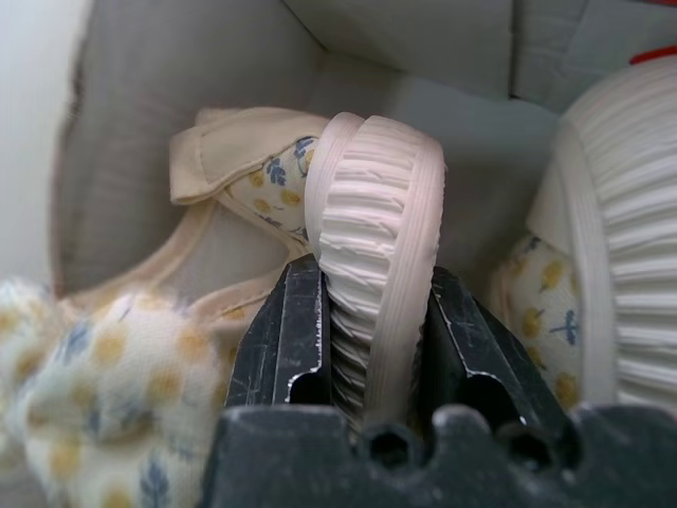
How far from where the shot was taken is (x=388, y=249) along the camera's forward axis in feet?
0.235

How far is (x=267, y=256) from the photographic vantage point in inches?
4.93

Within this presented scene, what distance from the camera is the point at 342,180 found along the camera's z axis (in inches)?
3.08

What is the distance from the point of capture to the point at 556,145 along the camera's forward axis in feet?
0.284

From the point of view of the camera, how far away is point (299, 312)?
0.225ft

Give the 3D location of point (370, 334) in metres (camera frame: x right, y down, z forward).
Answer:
(0.006, 0.014, 0.072)

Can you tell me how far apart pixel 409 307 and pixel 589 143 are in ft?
0.152

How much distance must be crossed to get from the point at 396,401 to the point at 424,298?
0.062ft

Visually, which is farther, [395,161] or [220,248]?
[220,248]

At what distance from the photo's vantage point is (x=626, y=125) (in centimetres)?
7.1

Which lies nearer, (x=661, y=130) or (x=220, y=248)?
(x=661, y=130)

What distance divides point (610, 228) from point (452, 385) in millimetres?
37

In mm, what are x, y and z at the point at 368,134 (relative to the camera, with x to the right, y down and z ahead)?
(7, -24, 85)

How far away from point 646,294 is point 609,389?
0.016 metres

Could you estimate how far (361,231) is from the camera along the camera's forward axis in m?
0.074

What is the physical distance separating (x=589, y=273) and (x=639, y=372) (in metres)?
0.016

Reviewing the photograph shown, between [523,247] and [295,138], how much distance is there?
5.8cm

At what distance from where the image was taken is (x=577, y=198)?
0.245 ft

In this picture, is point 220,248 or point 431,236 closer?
point 431,236

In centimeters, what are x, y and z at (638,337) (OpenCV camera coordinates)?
(4.6, 1.2, 6.2)

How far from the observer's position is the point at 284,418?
0.057 meters
